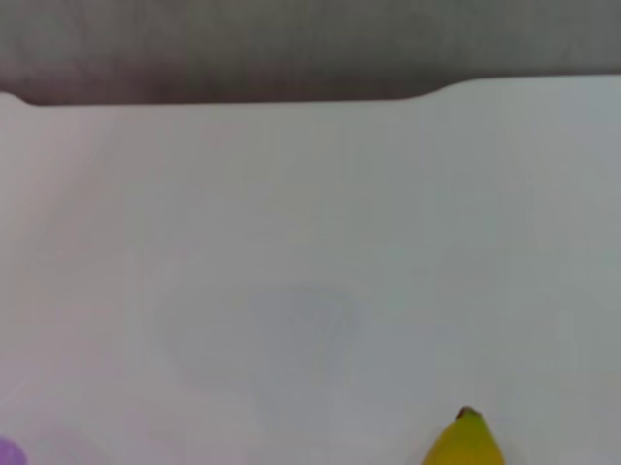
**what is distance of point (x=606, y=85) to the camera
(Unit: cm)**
Roughly 39.1 cm.

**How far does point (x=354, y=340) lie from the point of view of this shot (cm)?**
Point (x=354, y=340) sits about 28.7 cm away.

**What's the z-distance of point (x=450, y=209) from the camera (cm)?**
Depth: 33.9 cm.

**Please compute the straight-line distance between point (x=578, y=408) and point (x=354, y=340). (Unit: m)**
Around 0.101 m.

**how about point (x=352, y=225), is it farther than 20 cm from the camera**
yep

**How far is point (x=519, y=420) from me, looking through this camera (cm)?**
Somewhere near 24.8 cm.

